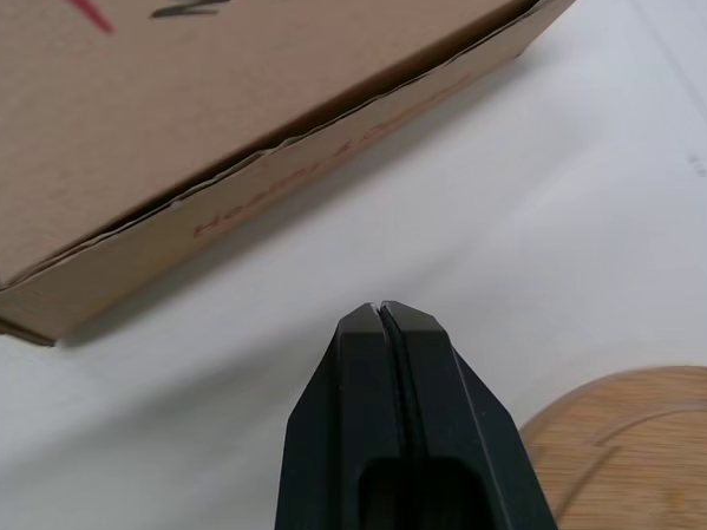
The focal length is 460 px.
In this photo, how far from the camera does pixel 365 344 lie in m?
0.071

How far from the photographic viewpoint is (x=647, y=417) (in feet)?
0.464

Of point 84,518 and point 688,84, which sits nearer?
point 84,518

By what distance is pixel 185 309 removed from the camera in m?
0.121

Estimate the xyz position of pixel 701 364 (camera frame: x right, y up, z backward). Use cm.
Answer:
(12.2, -3.5, -16.2)

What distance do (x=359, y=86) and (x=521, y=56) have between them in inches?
4.39

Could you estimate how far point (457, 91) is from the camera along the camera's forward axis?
0.161 m

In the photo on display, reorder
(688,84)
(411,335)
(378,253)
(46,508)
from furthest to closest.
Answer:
(688,84)
(378,253)
(46,508)
(411,335)

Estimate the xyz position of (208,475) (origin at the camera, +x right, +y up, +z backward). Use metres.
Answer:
(-0.036, -0.051, -0.111)

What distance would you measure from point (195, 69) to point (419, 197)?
82 mm

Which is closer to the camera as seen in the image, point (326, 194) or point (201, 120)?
point (201, 120)

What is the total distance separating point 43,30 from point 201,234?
0.049 m

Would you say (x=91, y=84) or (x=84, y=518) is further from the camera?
(x=84, y=518)

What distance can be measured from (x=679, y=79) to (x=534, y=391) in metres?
0.159

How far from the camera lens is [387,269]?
0.457ft

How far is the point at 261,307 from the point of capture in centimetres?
12.6

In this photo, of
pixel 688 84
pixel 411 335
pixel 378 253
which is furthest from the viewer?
pixel 688 84

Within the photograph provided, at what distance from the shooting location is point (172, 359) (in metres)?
0.116

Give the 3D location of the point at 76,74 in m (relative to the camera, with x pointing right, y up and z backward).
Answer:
(-0.049, 0.033, -0.080)

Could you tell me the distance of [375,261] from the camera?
13.9 cm

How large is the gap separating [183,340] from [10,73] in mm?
68

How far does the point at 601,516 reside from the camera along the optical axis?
12.5cm

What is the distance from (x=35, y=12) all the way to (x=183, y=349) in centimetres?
7.7
